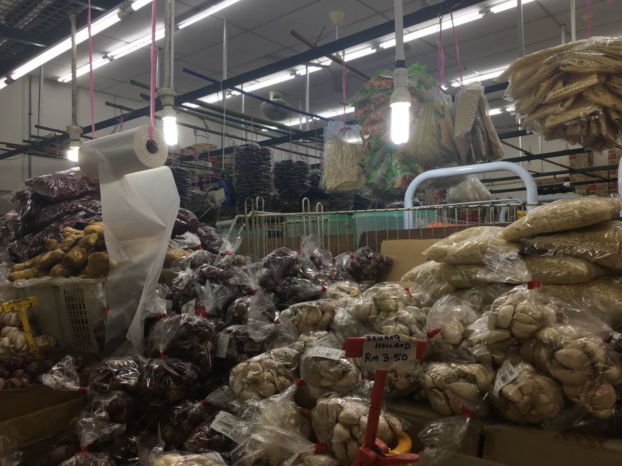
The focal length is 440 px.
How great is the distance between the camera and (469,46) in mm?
6582

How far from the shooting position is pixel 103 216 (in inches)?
71.9

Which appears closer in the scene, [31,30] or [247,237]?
[247,237]

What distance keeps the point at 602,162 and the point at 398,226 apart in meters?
8.71

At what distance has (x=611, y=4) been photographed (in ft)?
17.1

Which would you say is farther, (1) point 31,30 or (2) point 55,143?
(2) point 55,143

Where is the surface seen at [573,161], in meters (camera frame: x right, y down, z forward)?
(5.62, -1.52, 9.39)

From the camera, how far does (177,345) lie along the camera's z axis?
1518 mm

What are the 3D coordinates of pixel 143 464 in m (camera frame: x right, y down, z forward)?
(-0.46, 0.63, 1.20)

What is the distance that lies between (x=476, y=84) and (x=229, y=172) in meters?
4.35

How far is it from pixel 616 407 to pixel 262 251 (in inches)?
93.0

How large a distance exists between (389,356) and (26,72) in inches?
195

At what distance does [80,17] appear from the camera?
343 centimetres

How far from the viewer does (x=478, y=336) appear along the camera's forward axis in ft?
3.84

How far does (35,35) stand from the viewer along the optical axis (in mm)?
3678

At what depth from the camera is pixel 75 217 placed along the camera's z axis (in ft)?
8.97

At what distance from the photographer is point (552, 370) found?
1.02 metres

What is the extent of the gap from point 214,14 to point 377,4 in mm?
2071

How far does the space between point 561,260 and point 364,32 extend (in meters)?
1.95

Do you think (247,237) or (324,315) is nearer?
(324,315)

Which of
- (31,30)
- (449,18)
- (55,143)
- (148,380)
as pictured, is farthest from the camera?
(55,143)

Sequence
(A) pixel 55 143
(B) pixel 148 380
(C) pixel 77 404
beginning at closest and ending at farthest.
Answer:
(B) pixel 148 380
(C) pixel 77 404
(A) pixel 55 143

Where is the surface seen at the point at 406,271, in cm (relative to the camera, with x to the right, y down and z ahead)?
(54, 22, 247)
